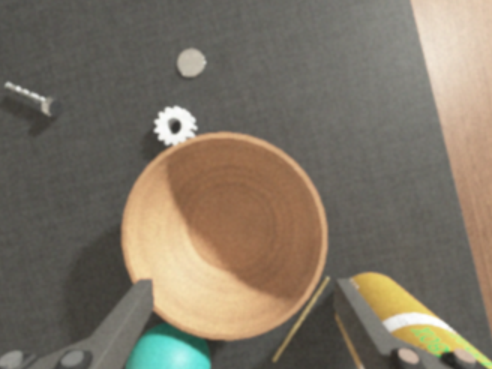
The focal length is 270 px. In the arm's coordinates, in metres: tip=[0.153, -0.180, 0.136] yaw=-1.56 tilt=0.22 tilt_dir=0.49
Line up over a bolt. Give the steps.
Bolt: at (48, 104)
Where the gripper would land: (259, 242)
Error right in the image ≈ -0.163 m
Error up in the image ≈ 0.104 m
Image right, in the arm's axes = (cos(yaw), sin(yaw)) = (cos(-1.56), sin(-1.56)) = (0.011, -1.000)
Image up, in the arm's axes = (-sin(yaw), cos(yaw)) = (1.000, 0.011)
Move = error right × image right + error up × image up = -0.163 × (0.011, -1.000) + 0.104 × (1.000, 0.011) = (0.102, 0.164) m
Goal = tip + move = (0.153, -0.180) + (0.102, 0.164) = (0.255, -0.016) m
Distance to move = √(0.102² + 0.164²) = 0.193 m
Lined up to begin with (within 0.02 m)? 0.193 ≥ 0.02, so no
